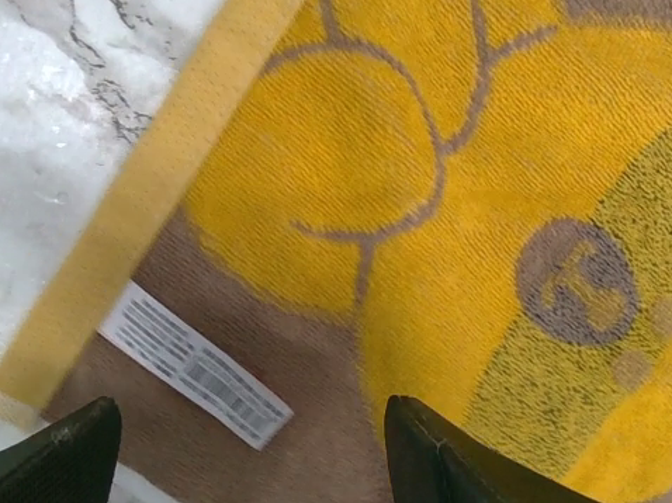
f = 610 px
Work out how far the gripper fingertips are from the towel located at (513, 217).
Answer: 0.093 m in a straight line.
